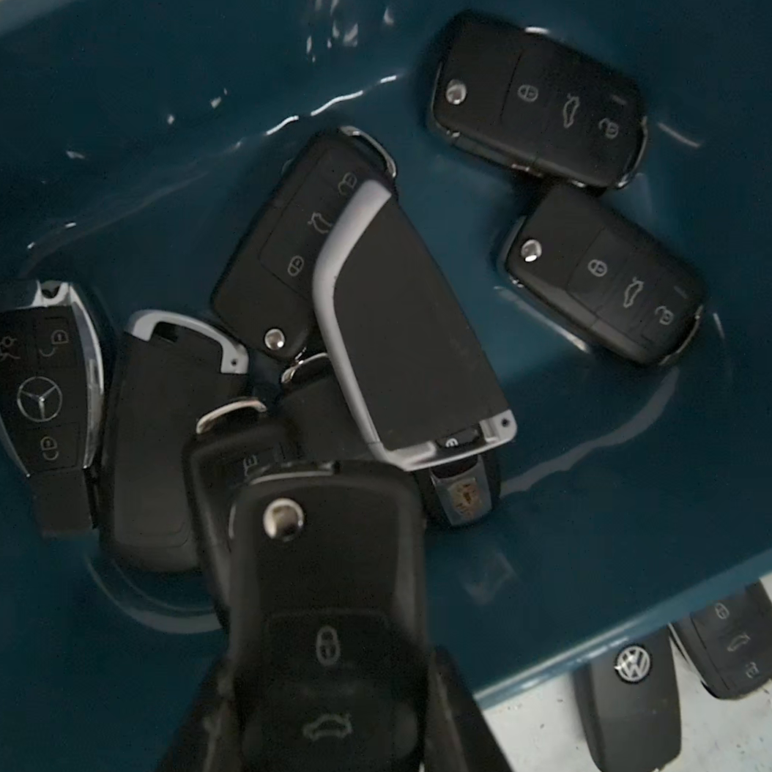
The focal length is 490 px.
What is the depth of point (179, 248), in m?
0.155
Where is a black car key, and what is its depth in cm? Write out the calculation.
Position in the image: (529, 103)
Opposite edges: (438, 72), (645, 140)
Apparent size = √((645 - 438)² + (140 - 72)²) = 218 px
Actual size ≈ 6.7 cm
Depth = focal length × actual size / apparent size = 490 × 6.7 / 218 = 15.1 cm
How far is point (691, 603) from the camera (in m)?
0.114
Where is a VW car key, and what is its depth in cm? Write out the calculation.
Position in the image: (261, 302)
Opposite edges: (246, 343), (362, 133)
Apparent size = √((362 - 246)² + (343 - 133)²) = 240 px
Actual size ≈ 6.7 cm
Depth = focal length × actual size / apparent size = 490 × 6.7 / 240 = 13.7 cm
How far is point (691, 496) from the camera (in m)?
0.136
